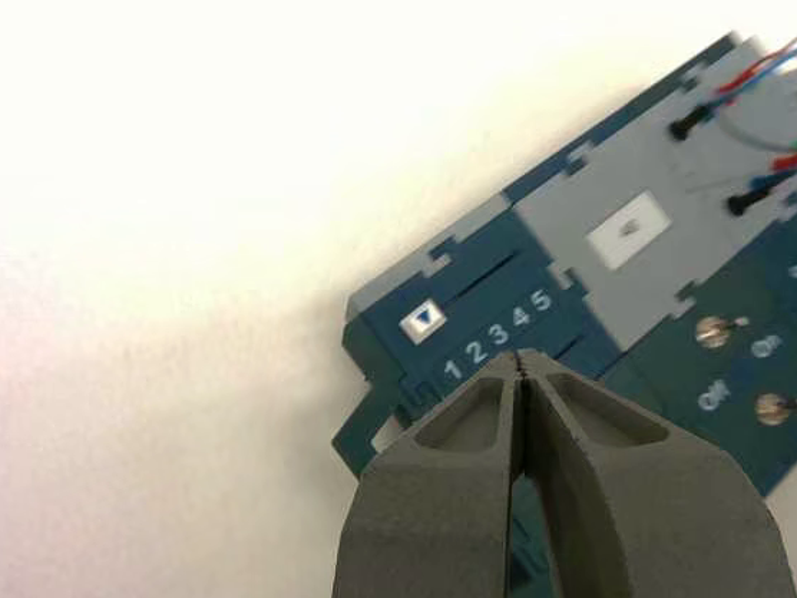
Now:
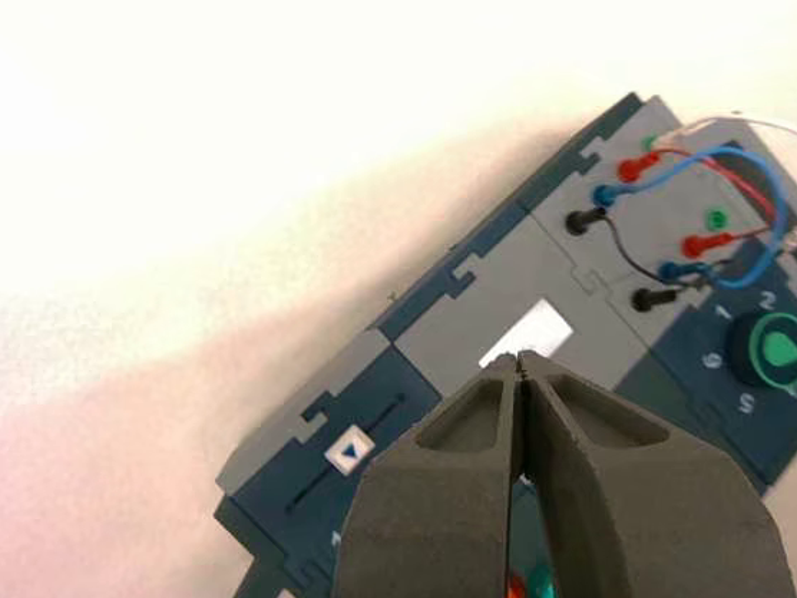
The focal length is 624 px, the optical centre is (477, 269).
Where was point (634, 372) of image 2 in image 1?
[724, 270]
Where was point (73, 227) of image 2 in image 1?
[230, 109]
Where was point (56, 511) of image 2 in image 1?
[184, 349]
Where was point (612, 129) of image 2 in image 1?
[713, 59]
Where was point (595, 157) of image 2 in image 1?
[696, 80]
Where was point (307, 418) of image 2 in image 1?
[434, 256]
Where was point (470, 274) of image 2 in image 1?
[583, 159]
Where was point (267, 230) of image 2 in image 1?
[391, 134]
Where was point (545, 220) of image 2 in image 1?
[651, 124]
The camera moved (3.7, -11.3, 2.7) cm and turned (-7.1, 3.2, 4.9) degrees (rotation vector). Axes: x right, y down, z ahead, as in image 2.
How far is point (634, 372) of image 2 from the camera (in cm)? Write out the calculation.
Same point in image 1: (724, 270)
Lens distortion: small
Corrected for the turn = (724, 270) rotated by (7.1, -3.2, -4.9) degrees = (683, 174)
Shift in y = 174 - 372 = -198 px
Pixels from centre = 174 - 269 = -95 px
Depth = (focal length * move down - pixels from centre * move ahead) / shift = (624 * (-11.3) - (-95) * 2.7) / (-198) = (-7051.2 - (-256.5)) / (-198) = -6794.7 / (-198) = 34.3 cm
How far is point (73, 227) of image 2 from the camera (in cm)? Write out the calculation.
Same point in image 1: (230, 109)
Lens distortion: small
Corrected for the turn = (230, 109) rotated by (7.1, -3.2, -4.9) degrees = (161, 43)
Shift in y = 43 - 227 = -184 px
Pixels from centre = 43 - 269 = -226 px
Depth = (focal length * move down - pixels from centre * move ahead) / shift = (624 * (-11.3) - (-226) * 2.7) / (-184) = (-7051.2 - (-610.2)) / (-184) = -6441 / (-184) = 35.0 cm
